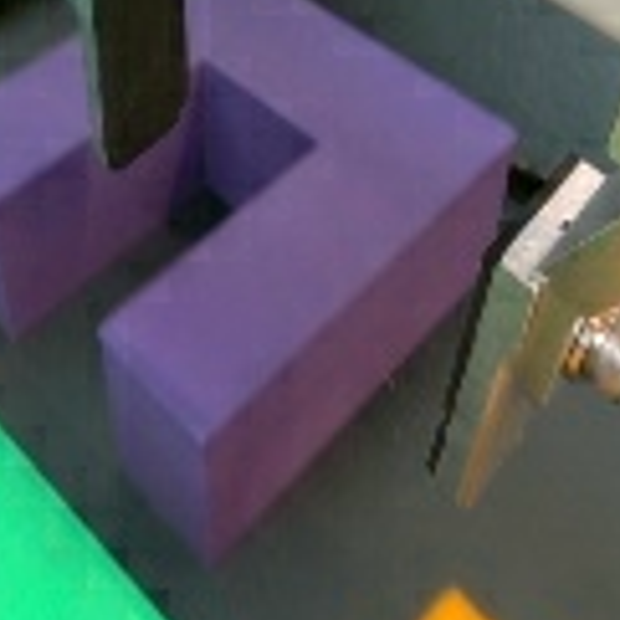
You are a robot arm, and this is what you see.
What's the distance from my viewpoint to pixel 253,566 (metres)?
0.159 m

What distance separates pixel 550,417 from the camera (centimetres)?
18.6 cm

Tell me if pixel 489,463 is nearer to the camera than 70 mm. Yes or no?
no

